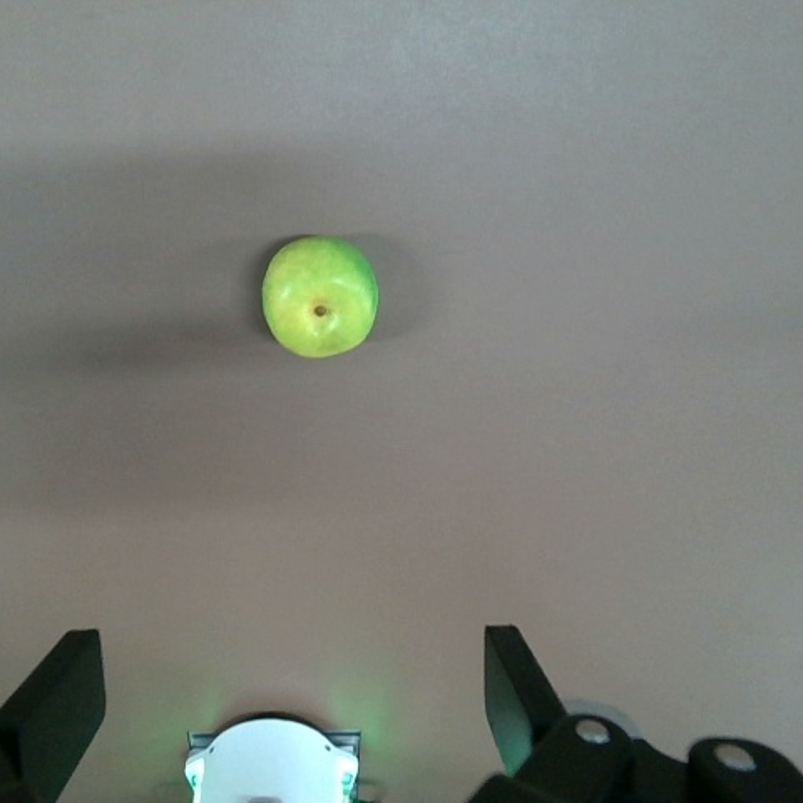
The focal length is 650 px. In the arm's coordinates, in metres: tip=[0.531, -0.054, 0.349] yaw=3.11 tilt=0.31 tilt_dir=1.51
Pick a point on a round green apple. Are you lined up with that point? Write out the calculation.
Round green apple: at (320, 285)
Going straight down, the gripper lands at: (318, 311)
Offset right in the image ~ 0.002 m
Offset up in the image ~ 0.018 m
Image right, in the arm's axes = (cos(yaw), sin(yaw)) = (cos(3.11), sin(3.11)) = (-1.000, 0.032)
Image up, in the arm's axes = (-sin(yaw), cos(yaw)) = (-0.032, -1.000)
Move = offset right * image right + offset up * image up = 0.002 * (-1.000, 0.032) + 0.018 * (-0.032, -1.000) = (-0.003, -0.018) m
New position = tip + move = (0.531, -0.054) + (-0.003, -0.018) = (0.528, -0.072) m
Distance to move = sqrt((-0.003)**2 + (-0.018)**2) = 0.018 m
Lined up (within 0.02 m)? 0.018 < 0.02, so yes
